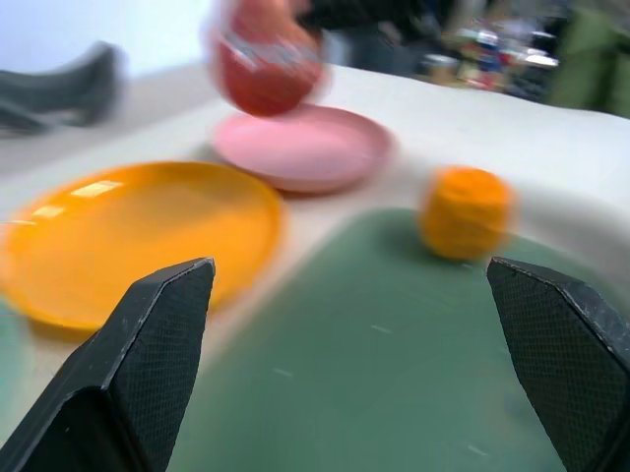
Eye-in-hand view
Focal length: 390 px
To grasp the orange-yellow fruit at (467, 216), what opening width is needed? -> Just about 5.4 centimeters.
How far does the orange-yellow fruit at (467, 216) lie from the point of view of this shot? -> About 25.1 centimeters from the camera.
